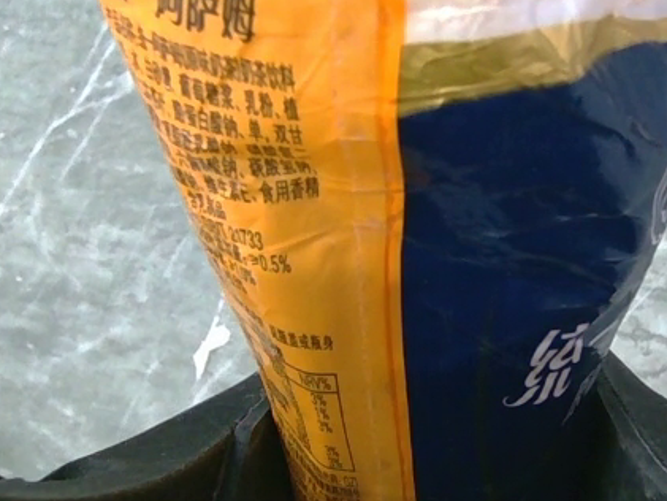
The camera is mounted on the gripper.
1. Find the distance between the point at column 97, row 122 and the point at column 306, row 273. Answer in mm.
438mm
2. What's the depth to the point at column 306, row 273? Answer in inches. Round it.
3in
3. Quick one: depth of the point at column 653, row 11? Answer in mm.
62mm
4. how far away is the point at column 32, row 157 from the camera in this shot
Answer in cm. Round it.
50cm
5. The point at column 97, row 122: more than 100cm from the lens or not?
Nope
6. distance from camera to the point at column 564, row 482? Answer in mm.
99mm
